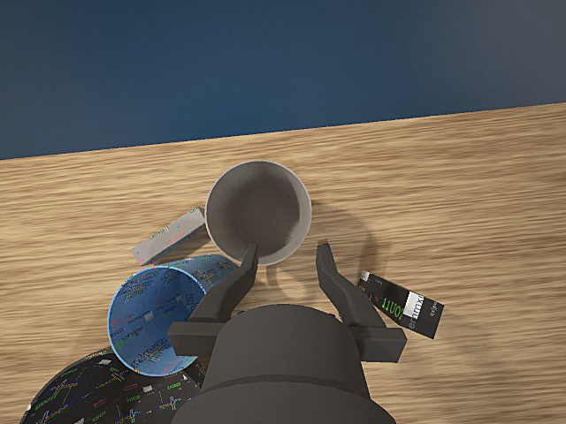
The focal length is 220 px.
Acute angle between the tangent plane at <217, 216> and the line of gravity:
2°
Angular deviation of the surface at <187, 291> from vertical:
90°
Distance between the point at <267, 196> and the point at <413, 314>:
199 mm
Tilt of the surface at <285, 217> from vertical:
90°
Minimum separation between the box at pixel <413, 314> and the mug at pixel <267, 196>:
94 mm
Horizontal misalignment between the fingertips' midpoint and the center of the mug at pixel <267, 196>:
43 mm
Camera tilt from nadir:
6°
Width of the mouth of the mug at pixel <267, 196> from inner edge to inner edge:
95 mm
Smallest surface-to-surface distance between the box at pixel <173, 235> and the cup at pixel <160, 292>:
26 mm
